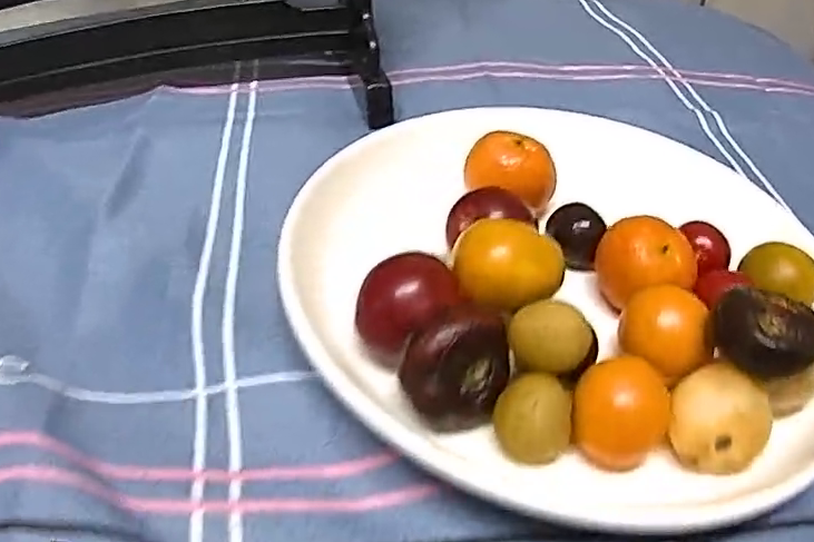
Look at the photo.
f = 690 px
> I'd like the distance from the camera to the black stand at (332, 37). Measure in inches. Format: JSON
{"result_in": 16.9}
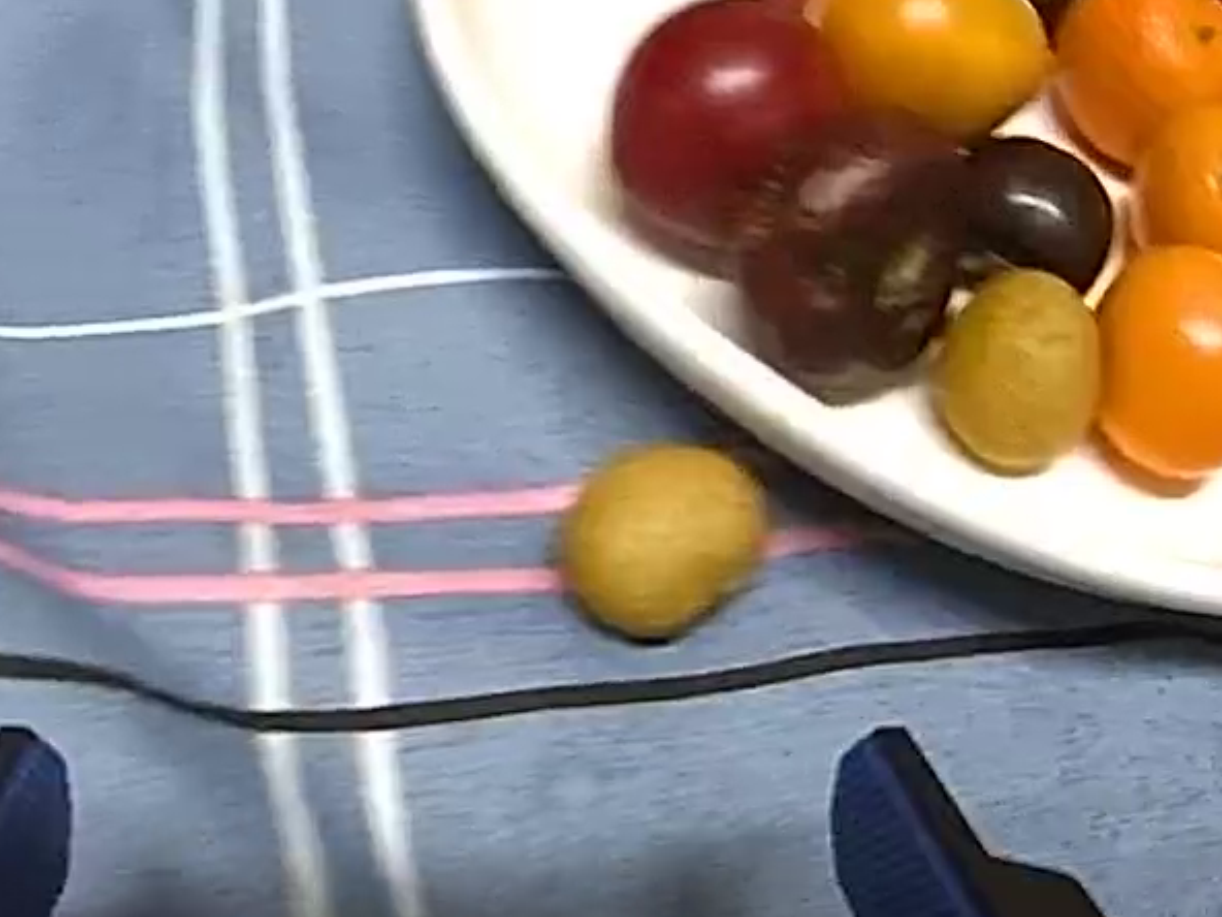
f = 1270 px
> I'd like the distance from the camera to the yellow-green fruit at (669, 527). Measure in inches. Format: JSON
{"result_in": 6.4}
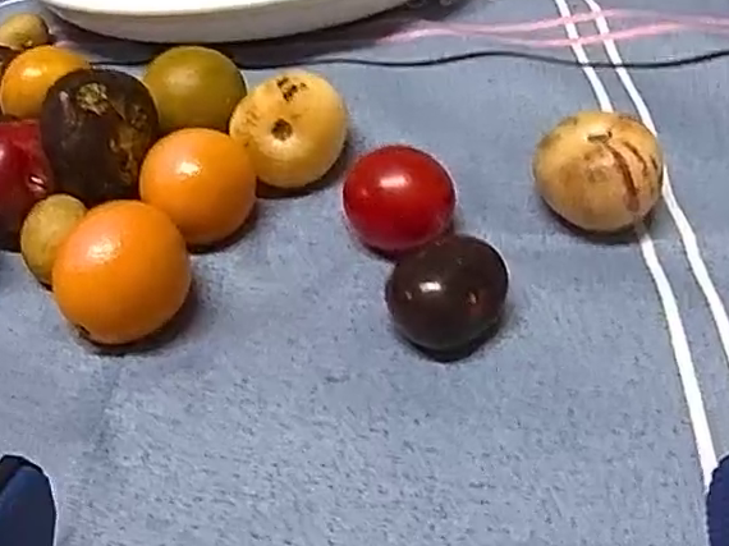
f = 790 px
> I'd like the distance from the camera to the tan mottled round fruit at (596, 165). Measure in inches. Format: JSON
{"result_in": 8.6}
